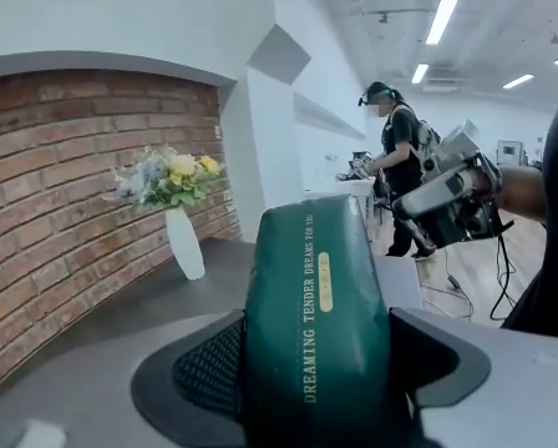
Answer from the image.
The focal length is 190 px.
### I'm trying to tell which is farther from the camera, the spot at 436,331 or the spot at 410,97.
spot at 410,97

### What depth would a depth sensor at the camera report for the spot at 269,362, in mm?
76

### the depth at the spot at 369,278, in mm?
86

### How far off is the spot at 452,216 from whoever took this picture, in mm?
164

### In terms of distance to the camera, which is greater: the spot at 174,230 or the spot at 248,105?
spot at 248,105

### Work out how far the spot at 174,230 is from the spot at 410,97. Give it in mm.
5391

